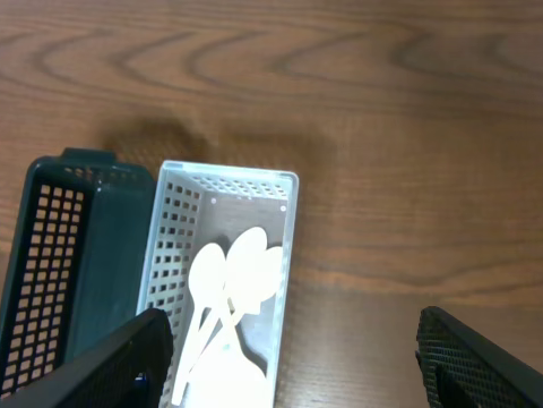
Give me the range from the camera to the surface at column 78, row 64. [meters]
It's 0.466 meters away.
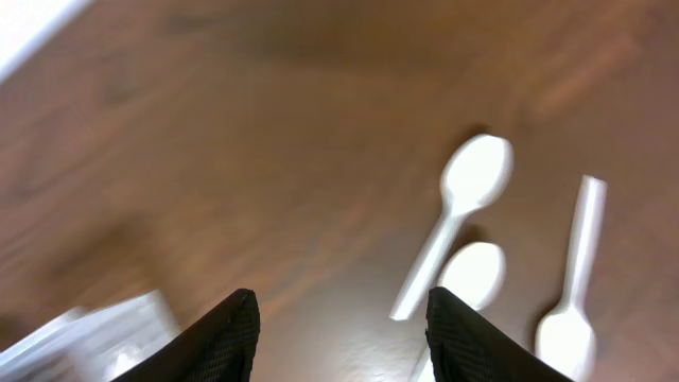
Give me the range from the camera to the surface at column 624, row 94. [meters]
It's 0.266 meters away.
